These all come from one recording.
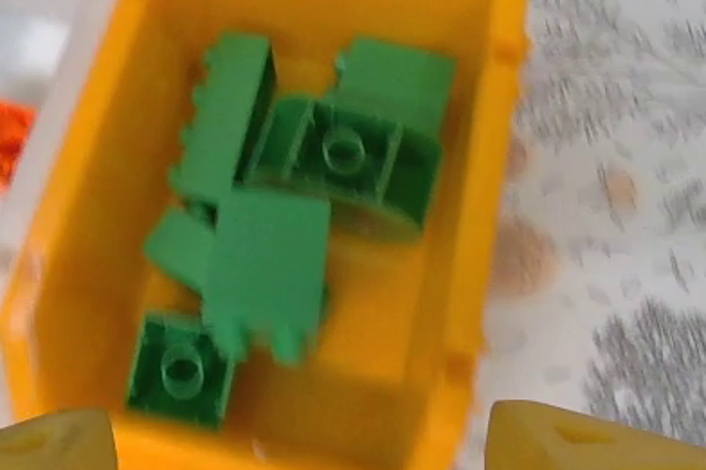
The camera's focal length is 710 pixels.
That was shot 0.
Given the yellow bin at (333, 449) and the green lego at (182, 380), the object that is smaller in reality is the green lego.
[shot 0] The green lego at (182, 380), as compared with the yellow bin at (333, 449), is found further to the left in the image.
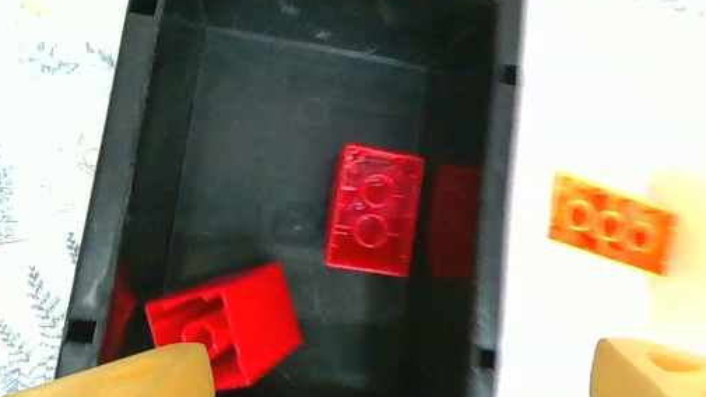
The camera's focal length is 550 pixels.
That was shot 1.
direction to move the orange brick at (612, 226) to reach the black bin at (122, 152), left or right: left
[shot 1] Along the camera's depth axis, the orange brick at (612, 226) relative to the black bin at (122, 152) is farther.
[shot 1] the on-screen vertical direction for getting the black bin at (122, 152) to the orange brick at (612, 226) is down
